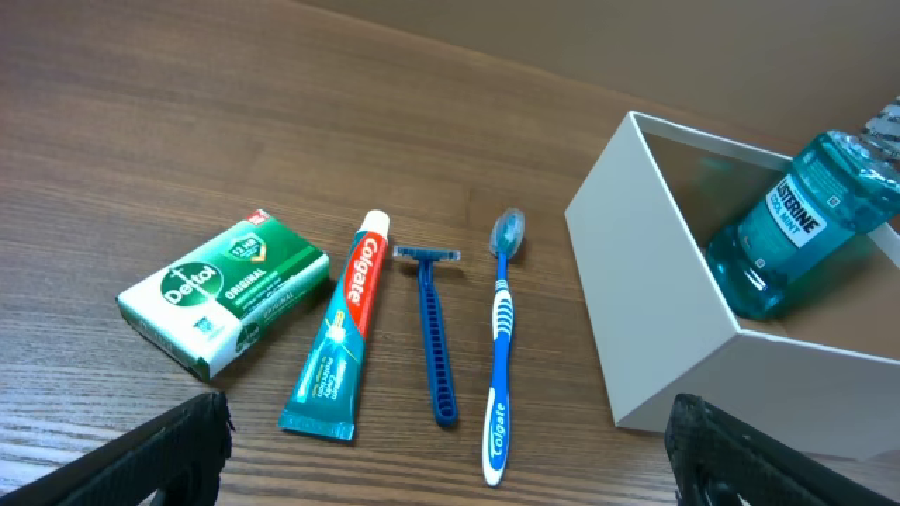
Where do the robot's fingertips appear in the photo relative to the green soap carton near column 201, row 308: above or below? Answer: below
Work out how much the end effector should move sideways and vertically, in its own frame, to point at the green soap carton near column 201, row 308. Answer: 4.6 in left; 1.8 in down
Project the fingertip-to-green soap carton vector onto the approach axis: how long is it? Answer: 4.3 in
